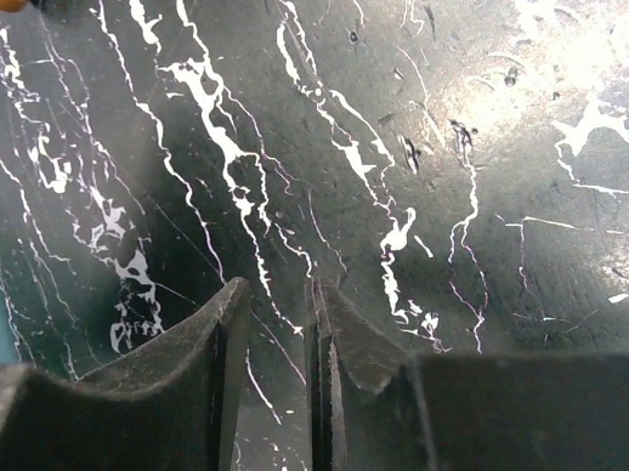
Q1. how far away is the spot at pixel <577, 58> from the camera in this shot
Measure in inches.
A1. around 6.7 in

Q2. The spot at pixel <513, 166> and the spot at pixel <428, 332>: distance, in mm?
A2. around 79 mm

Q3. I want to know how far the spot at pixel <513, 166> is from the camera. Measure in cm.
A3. around 18.6 cm

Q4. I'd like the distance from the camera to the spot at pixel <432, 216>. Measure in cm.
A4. around 20.3 cm

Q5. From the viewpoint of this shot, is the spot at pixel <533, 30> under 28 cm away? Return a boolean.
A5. true

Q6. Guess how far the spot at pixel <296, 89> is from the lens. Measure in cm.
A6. around 22.1 cm

